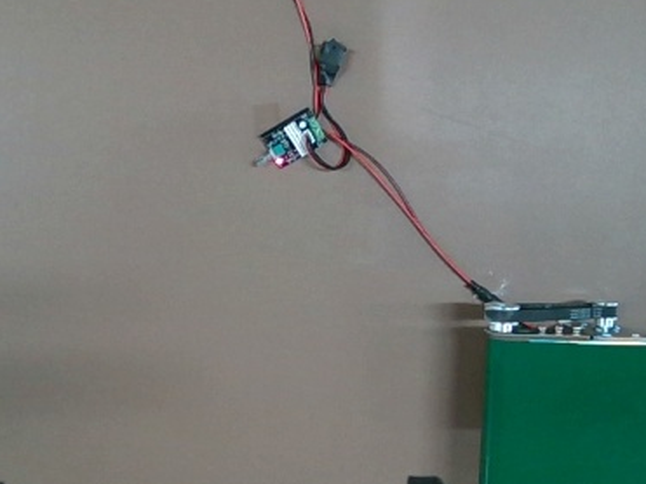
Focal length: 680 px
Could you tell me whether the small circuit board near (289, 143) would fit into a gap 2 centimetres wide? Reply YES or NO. NO
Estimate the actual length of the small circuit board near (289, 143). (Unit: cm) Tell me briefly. Somewhere around 6.4 centimetres.
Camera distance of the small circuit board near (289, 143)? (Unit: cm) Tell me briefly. Somewhere near 59.2 centimetres.
